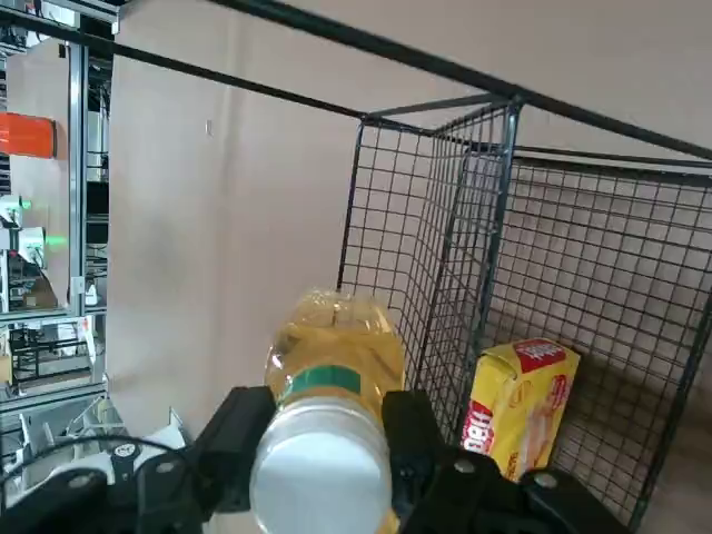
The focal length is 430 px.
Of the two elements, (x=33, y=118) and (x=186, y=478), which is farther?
(x=33, y=118)

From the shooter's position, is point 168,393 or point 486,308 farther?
point 168,393

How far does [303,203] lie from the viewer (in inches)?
23.41

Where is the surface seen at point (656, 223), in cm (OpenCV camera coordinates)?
(20.7, -3.4, 29.6)

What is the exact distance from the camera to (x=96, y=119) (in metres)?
1.865

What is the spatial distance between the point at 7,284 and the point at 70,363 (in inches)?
32.91

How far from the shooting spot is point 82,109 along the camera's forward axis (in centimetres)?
175.5

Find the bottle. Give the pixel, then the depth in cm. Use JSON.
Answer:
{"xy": [330, 384], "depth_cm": 12.6}

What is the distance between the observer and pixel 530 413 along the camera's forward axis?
30.1 centimetres

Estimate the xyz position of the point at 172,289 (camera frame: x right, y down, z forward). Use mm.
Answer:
(-419, 41, 965)

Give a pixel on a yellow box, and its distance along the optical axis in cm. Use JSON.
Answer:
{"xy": [512, 398], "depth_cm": 28.1}

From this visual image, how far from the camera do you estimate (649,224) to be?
29.9 cm

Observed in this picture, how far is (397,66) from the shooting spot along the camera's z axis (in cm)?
46.0

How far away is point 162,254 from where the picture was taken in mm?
1004

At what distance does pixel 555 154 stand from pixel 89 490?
35.9 centimetres

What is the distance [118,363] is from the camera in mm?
1325

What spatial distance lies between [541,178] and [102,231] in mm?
2120

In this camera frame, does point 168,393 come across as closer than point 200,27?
No

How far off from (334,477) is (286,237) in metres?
0.543
